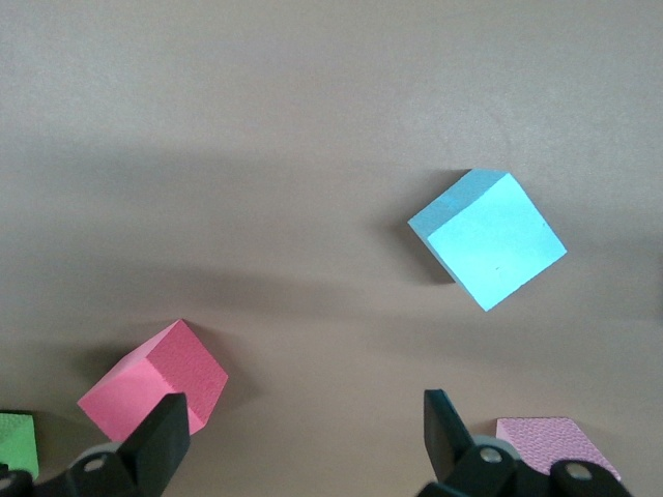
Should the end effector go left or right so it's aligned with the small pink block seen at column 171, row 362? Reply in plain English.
In the photo, the small pink block seen at column 171, row 362 is found to the left of the gripper.
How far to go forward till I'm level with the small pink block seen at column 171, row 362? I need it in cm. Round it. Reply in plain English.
The approach-axis offset between the TCP and the small pink block seen at column 171, row 362 is 10cm.
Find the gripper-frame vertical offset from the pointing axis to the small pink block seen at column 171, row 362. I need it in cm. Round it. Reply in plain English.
The up/down move of the end effector in its own frame that lines it up with the small pink block seen at column 171, row 362 is 3cm down.
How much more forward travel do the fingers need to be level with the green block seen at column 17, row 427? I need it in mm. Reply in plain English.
The axial distance from the jaws to the green block seen at column 17, row 427 is 144mm.
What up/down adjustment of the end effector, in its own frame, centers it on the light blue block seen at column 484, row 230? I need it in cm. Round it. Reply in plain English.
For the arm to point straight at the light blue block seen at column 484, row 230, its up/down shift in gripper coordinates is 6cm up.
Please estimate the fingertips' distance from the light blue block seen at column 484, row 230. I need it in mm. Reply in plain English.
The light blue block seen at column 484, row 230 lies roughly 137mm from the fingertips.
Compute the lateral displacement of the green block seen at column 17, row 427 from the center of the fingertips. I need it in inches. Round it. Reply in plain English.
I need to move sideways to line up with the green block seen at column 17, row 427, and the move is 9in to the left.
